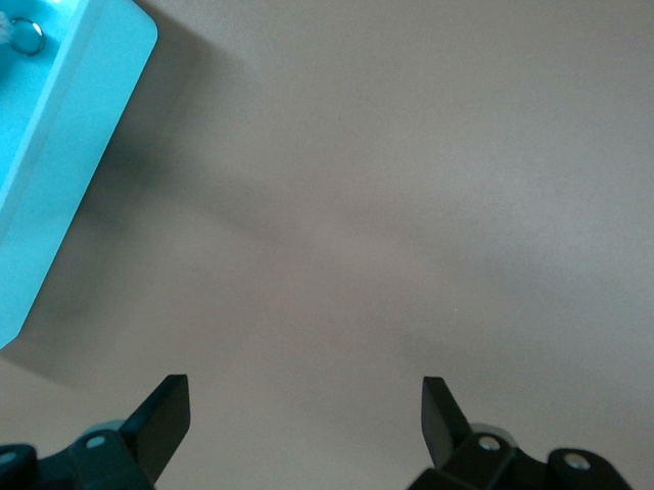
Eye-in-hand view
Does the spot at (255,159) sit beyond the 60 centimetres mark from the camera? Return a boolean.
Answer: false
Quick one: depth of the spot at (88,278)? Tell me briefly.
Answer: 33.4 centimetres, roughly.
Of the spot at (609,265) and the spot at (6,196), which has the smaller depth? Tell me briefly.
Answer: Looks like the spot at (6,196).
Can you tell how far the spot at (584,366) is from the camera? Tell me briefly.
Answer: Roughly 36.1 centimetres.
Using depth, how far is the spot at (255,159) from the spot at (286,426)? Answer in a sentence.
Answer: It's about 24.9 centimetres.
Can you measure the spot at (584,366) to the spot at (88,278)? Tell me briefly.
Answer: Close to 44.7 centimetres.
